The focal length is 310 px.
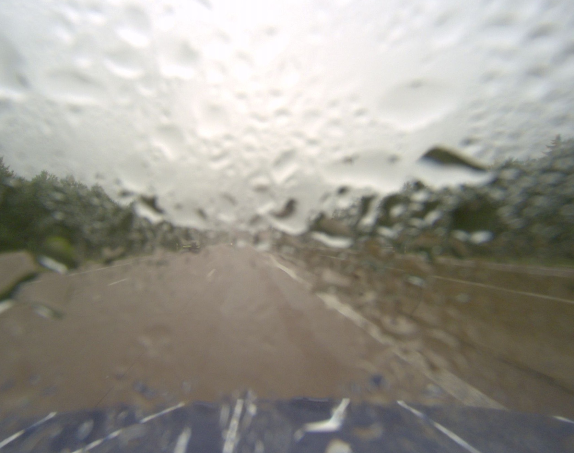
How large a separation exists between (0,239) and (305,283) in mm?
33443

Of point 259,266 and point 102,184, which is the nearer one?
point 259,266

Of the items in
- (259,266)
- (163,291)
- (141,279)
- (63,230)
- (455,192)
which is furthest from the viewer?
(455,192)

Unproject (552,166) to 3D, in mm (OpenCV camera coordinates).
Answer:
(39430, -8829, 55012)

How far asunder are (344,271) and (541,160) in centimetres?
6032

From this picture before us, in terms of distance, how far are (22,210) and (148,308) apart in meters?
42.0

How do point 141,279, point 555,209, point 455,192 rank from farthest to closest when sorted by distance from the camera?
point 455,192 → point 555,209 → point 141,279

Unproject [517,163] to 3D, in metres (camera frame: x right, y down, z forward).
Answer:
(38.17, -10.43, 60.48)

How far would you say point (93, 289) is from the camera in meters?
10.4

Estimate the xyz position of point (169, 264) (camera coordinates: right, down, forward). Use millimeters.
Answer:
(-8867, 2795, 21950)

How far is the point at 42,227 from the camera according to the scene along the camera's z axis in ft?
118

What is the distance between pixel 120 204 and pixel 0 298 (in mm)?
67660

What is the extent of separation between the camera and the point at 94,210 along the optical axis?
5083 cm

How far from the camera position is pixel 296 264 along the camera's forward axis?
18.3 meters

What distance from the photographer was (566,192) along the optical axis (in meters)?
50.8

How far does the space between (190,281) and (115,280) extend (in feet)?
12.3

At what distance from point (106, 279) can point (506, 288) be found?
46.6 feet

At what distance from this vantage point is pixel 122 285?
1145 cm

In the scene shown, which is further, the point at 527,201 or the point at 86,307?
the point at 527,201

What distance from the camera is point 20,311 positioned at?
696cm

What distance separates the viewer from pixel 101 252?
52977 mm

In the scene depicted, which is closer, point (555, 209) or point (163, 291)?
point (163, 291)

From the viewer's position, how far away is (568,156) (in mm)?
53847
